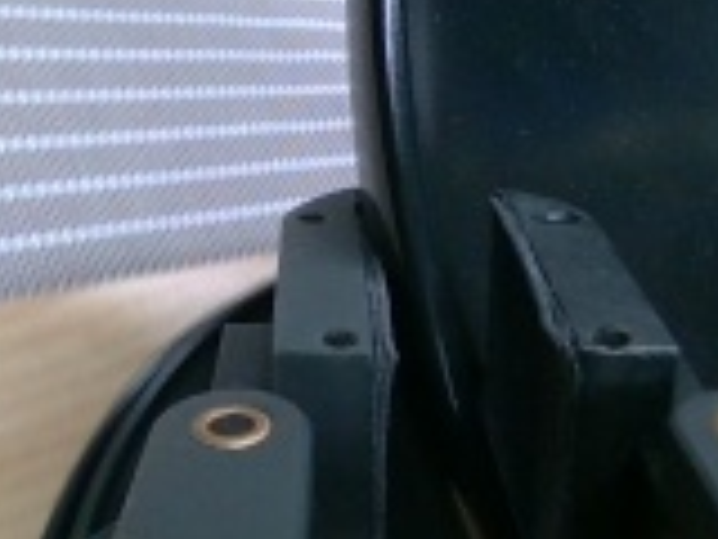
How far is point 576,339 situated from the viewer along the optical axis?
78 millimetres

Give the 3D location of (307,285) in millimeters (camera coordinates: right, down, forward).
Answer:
(-5, 1, 87)

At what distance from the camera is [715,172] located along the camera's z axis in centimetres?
20.5

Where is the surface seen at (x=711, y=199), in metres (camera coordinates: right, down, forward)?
(0.073, -0.015, 0.201)

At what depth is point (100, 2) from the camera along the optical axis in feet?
0.87

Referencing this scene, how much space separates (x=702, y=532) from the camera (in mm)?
68

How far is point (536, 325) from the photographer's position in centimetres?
8.7

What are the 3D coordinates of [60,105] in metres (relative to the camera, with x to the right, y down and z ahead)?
(-0.075, -0.041, 0.241)

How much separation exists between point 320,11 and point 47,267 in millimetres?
153

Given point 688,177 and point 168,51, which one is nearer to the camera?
point 688,177

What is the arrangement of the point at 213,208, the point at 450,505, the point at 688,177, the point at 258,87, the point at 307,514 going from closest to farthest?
the point at 307,514 → the point at 450,505 → the point at 688,177 → the point at 213,208 → the point at 258,87

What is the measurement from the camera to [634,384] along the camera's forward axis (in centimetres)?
7.7

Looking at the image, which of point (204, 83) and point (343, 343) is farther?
point (204, 83)

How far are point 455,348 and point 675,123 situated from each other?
124 mm

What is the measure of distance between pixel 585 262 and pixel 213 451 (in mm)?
41

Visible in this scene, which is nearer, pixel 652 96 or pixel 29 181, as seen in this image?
pixel 652 96

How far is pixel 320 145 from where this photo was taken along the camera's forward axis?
300 mm

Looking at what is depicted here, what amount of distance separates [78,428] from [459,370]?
0.14 m

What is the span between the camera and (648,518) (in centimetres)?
7.9

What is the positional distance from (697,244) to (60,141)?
149mm

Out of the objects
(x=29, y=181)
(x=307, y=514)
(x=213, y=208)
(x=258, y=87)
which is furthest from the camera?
(x=258, y=87)

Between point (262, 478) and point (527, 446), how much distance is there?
1.27 inches

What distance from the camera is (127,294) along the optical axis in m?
0.23
